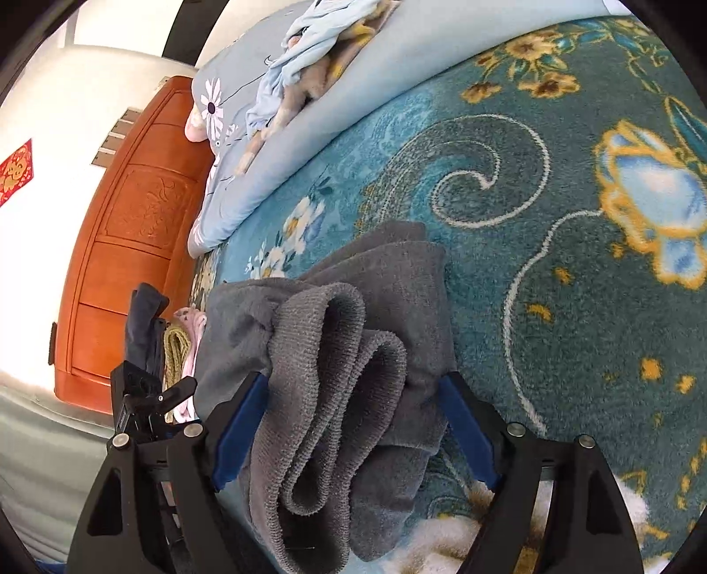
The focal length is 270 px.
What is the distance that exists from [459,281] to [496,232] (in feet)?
0.10

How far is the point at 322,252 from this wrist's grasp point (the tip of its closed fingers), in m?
0.14

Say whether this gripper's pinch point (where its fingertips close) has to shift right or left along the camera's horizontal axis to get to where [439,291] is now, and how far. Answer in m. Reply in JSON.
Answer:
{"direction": "right", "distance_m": 0.040}

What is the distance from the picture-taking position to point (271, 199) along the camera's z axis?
414 millimetres

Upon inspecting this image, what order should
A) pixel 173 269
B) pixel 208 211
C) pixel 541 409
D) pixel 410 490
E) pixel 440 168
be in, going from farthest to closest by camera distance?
pixel 173 269, pixel 208 211, pixel 440 168, pixel 410 490, pixel 541 409

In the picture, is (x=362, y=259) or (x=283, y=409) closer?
(x=283, y=409)

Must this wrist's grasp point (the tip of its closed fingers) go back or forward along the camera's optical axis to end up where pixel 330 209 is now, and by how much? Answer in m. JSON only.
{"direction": "forward", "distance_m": 0.119}

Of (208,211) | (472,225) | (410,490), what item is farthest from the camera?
(208,211)

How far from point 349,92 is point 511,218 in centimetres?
21.4

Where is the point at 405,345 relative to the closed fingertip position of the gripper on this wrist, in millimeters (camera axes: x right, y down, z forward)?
(23, -18, -11)

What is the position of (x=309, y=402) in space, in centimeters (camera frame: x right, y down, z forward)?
(-1.5, 3.6, 9.3)

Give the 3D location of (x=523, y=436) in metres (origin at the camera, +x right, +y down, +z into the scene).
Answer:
(0.054, 0.042, 0.066)

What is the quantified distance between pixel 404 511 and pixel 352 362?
82 millimetres

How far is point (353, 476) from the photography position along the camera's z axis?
0.360ft

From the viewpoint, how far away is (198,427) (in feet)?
0.24

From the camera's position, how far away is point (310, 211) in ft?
0.92

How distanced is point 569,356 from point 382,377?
0.08 metres

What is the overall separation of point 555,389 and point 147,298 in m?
0.70

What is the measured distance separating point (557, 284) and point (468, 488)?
9.8cm

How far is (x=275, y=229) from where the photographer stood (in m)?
0.36

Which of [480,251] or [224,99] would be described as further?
[224,99]

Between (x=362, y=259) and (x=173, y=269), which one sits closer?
(x=362, y=259)

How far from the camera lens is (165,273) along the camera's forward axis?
91.1 centimetres

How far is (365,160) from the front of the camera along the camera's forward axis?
0.726 feet

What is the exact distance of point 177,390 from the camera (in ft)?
0.65

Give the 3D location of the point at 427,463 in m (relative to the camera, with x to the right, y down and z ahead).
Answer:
(0.038, 0.080, 0.115)

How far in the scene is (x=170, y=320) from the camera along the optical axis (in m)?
0.59
